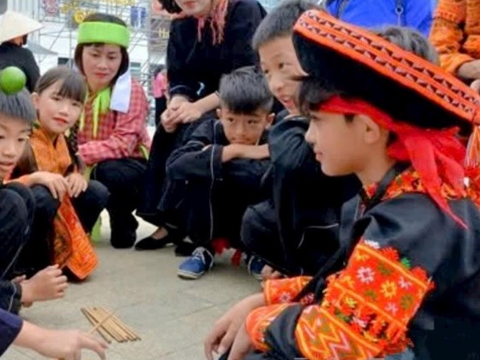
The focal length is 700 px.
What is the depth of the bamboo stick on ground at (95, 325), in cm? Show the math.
Edge pixels: (104, 309), (104, 339)
Actual size ≈ 9.4 cm
Size in pixels = 339 - 309 = 30 px
Distance from the camera = focal length × actual size / size in pixels = 700 × 9.4 / 30 = 219.3 cm
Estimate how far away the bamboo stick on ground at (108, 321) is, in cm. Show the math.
Edge pixels: (103, 310), (129, 342)
Actual size ≈ 12.0 cm
Size in pixels = √((129 - 103)² + (342 - 310)²) = 41 px
Distance from the camera = focal length × actual size / size in pixels = 700 × 12.0 / 41 = 204.9 cm
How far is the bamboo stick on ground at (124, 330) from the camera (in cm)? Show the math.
Edge pixels: (109, 317), (138, 340)
Actual size ≈ 11.1 cm
Size in pixels = √((138 - 109)² + (340 - 317)²) = 37 px
Distance from the camera = focal length × actual size / size in pixels = 700 × 11.1 / 37 = 210.0 cm
